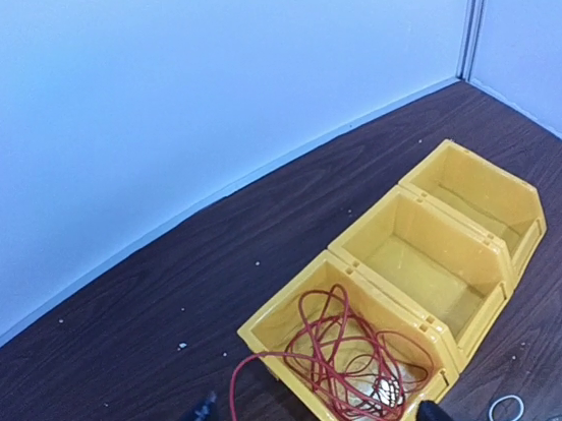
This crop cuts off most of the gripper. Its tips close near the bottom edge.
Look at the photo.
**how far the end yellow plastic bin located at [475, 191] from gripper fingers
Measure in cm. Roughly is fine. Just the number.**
44

